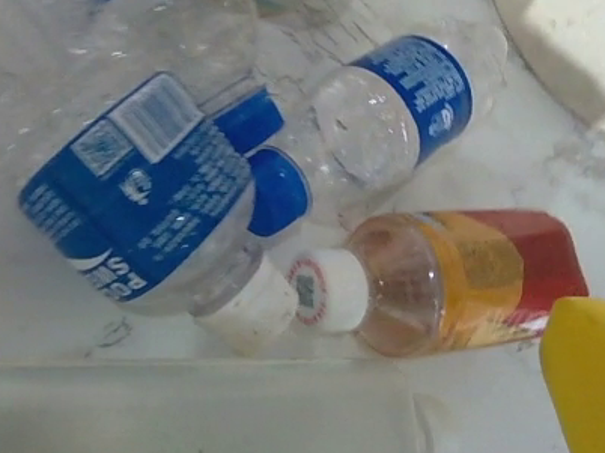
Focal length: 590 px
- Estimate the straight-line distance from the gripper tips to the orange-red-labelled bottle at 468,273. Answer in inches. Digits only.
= 6.1
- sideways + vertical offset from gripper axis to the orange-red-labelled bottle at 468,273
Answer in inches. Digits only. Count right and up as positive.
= 3.3, -3.1
